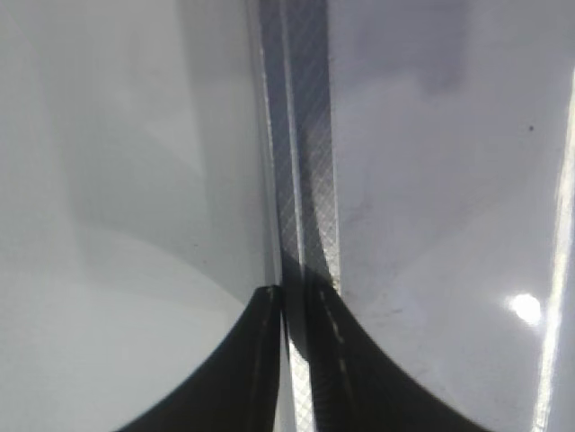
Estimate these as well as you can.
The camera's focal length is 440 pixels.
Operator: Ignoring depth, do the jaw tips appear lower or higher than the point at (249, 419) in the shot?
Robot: higher
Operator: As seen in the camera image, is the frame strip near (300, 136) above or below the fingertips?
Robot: above
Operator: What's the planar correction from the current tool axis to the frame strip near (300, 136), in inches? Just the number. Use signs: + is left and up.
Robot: [+0.0, +2.0]
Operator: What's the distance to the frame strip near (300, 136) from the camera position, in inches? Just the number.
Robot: 4.4
